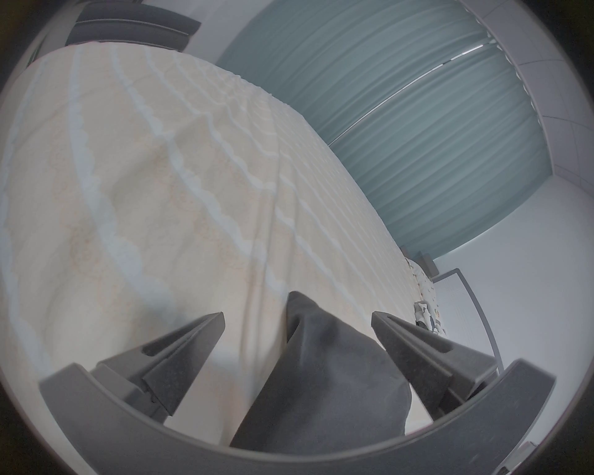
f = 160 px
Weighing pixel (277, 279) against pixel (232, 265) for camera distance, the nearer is pixel (232, 265).
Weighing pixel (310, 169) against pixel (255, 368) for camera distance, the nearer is pixel (255, 368).
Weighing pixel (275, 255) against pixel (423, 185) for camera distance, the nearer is pixel (275, 255).
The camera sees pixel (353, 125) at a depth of 1178 mm.
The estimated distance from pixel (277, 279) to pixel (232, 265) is 41 mm.
